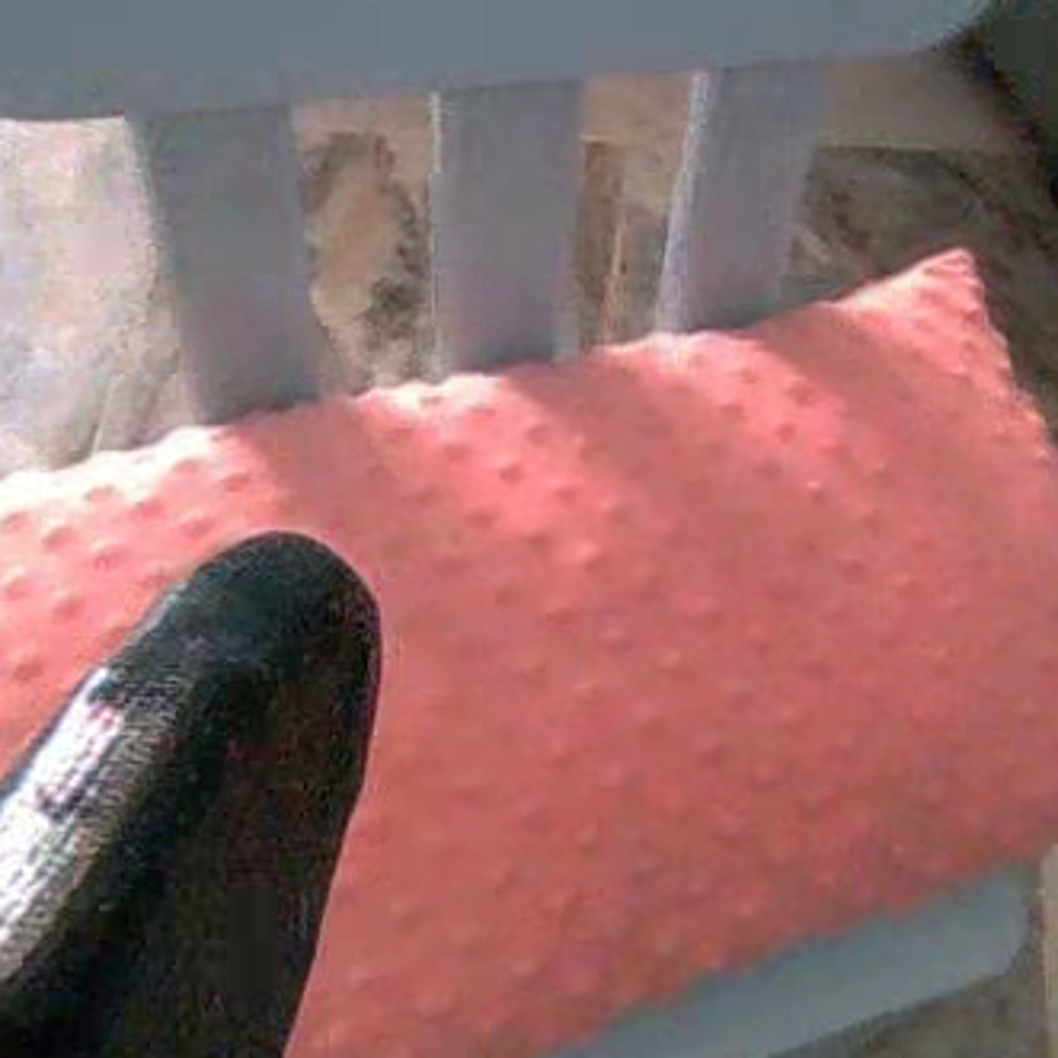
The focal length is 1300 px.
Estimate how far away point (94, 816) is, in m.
0.064
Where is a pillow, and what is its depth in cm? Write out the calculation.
Location: (762, 656)
Endpoints: (393, 390), (648, 1001)
Apparent span = sqrt((648 - 393)**2 + (1001 - 390)**2) = 662 px
Actual span ~ 21.2 cm
Distance = focal length * actual span / apparent span = 1300 * 21.2 / 662 = 41.6 cm
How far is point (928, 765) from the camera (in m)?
0.410
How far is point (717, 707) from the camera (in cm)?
39.0
